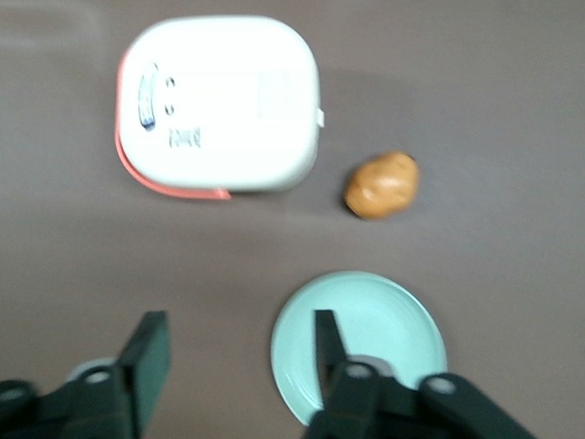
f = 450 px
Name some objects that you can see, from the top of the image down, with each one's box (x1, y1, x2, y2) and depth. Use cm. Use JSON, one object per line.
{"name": "white plastic box", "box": [116, 16, 324, 199], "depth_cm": 40.1}
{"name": "brown potato", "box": [345, 151, 419, 220], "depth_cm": 51.6}
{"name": "light green plate", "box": [272, 272, 447, 425], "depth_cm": 55.0}

